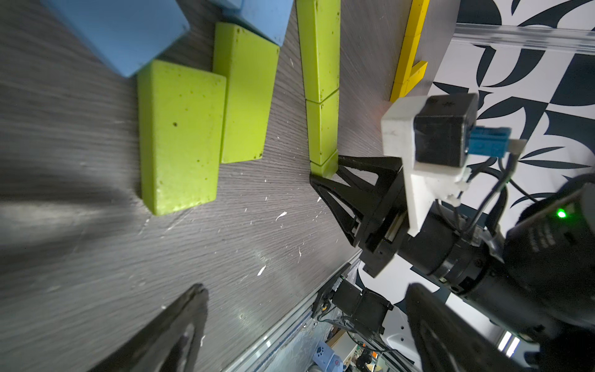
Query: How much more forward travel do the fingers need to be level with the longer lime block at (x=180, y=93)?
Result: I'd say 2.4 cm.
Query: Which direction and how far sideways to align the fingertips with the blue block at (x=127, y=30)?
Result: Maybe 5.3 cm to the left.
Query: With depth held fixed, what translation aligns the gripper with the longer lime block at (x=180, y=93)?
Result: About 4.7 cm to the left and 7.9 cm up.
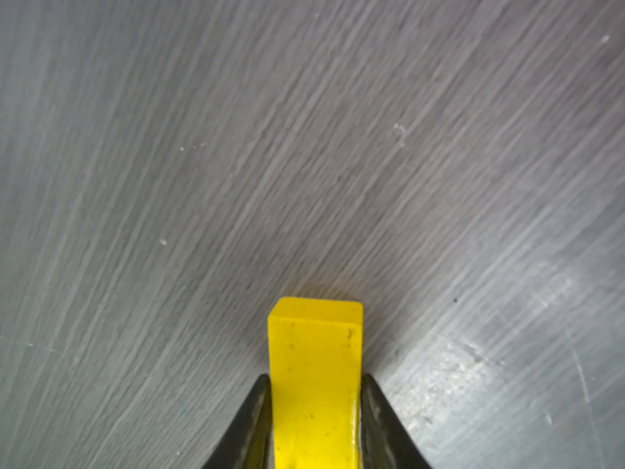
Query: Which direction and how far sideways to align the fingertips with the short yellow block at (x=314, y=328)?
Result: Maybe 0.3 cm to the left.
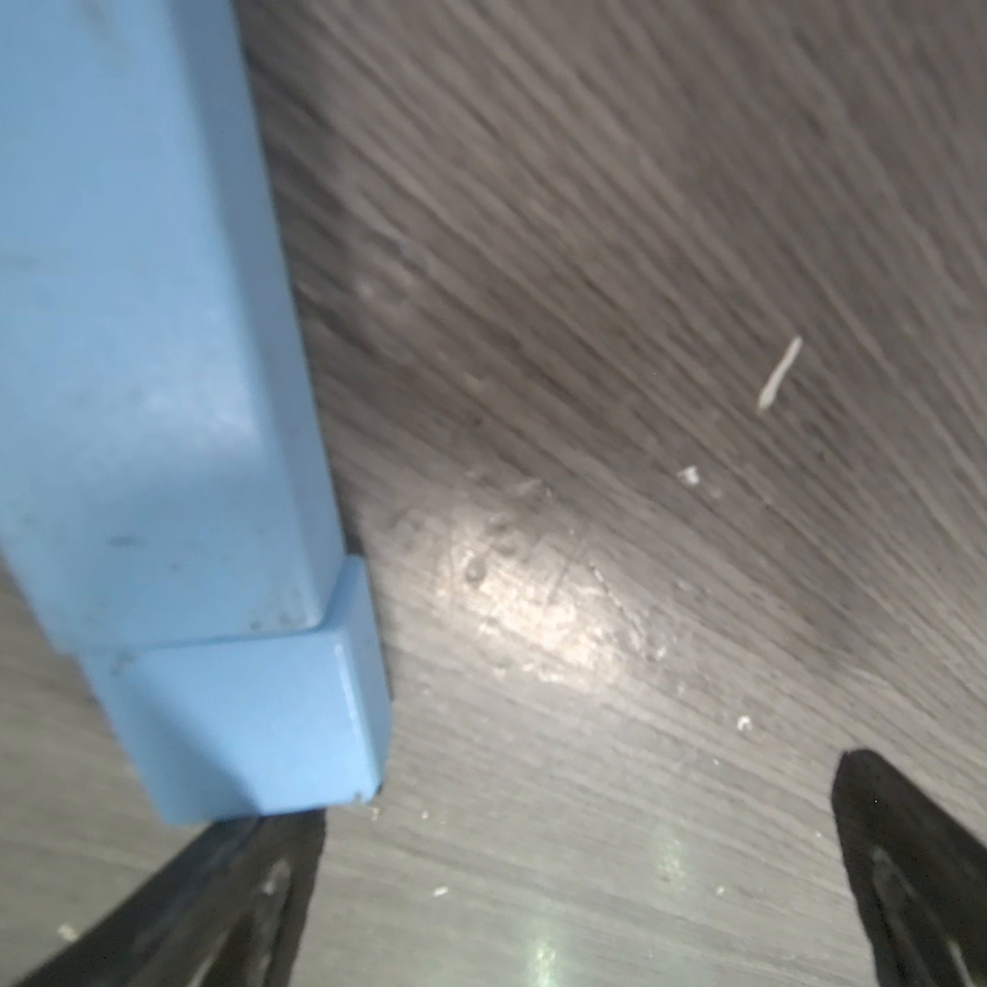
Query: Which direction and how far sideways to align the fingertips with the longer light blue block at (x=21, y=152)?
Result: Maybe 4.2 cm to the left.
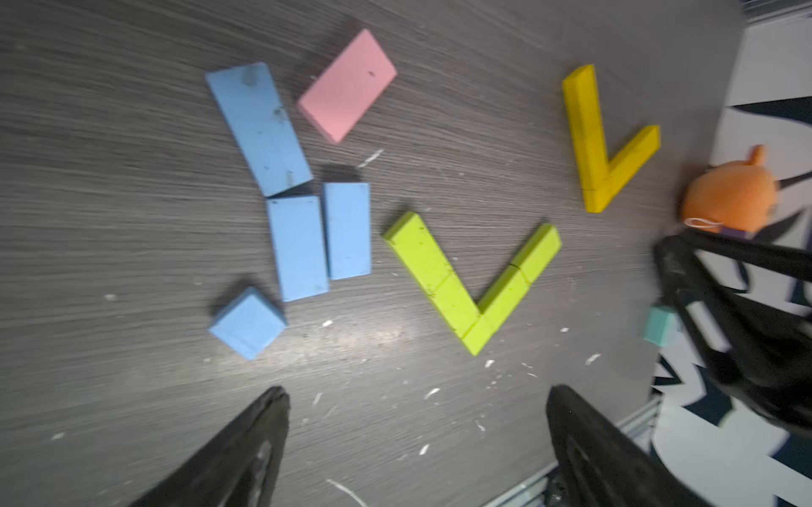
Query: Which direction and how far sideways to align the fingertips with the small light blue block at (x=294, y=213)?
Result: Maybe 7.2 cm to the left.
